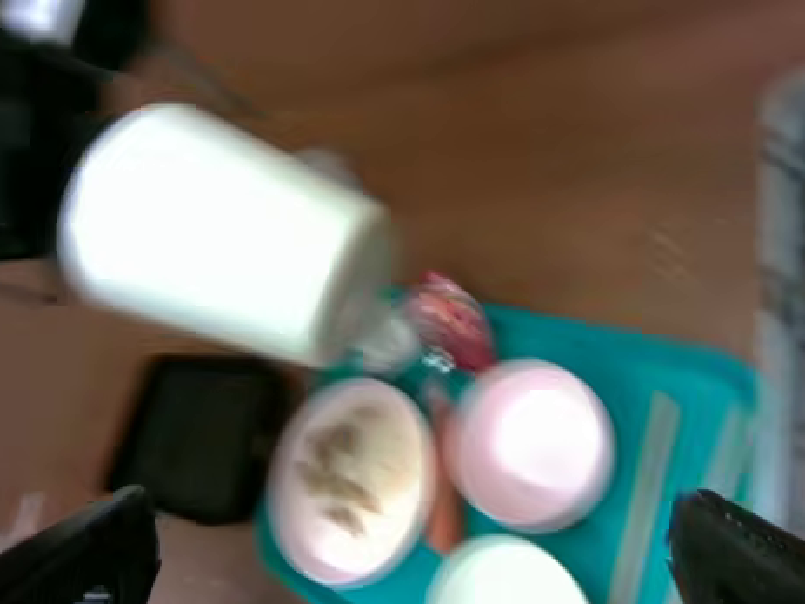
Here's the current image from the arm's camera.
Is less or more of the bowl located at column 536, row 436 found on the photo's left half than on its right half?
less
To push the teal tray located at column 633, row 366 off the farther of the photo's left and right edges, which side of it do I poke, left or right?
right
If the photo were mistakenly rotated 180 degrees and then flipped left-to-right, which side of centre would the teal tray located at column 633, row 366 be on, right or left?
right
